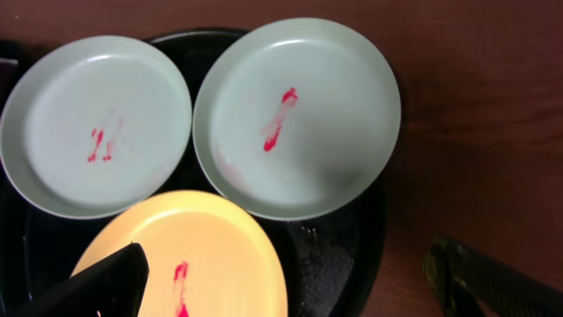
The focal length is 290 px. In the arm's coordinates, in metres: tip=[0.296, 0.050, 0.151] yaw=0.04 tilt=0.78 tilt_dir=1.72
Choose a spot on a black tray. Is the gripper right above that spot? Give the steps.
Black tray: pixel (329, 246)
Where the gripper would land: (298, 262)
Offset right in the image ≈ 0.027 m
Offset up in the image ≈ 0.013 m
Image right, in the arm's axes = (cos(yaw), sin(yaw)) = (cos(0.04), sin(0.04)) = (0.999, 0.040)
Image up, in the arm's axes = (-sin(yaw), cos(yaw)) = (-0.040, 0.999)
Move = offset right × image right + offset up × image up = 0.027 × (0.999, 0.040) + 0.013 × (-0.040, 0.999) = (0.026, 0.014) m
Goal = tip + move = (0.296, 0.050) + (0.026, 0.014) = (0.322, 0.064) m
Length of the move = √(0.026² + 0.014²) = 0.030 m
Lined up (within 0.02 m)? 0.030 ≥ 0.02, so no
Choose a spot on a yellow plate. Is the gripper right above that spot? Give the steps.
Yellow plate: pixel (215, 276)
Where the gripper would land: (298, 262)
Offset right in the image ≈ -0.067 m
Offset up in the image ≈ -0.011 m
Image right, in the arm's axes = (cos(yaw), sin(yaw)) = (cos(0.04), sin(0.04)) = (0.999, 0.040)
Image up, in the arm's axes = (-sin(yaw), cos(yaw)) = (-0.040, 0.999)
Move = offset right × image right + offset up × image up = -0.067 × (0.999, 0.040) + (-0.011) × (-0.040, 0.999) = (-0.066, -0.014) m
Goal = tip + move = (0.296, 0.050) + (-0.066, -0.014) = (0.230, 0.036) m
Length of the move = √((-0.066)² + (-0.014)²) = 0.067 m
Lined up (within 0.02 m)? 0.067 ≥ 0.02, so no
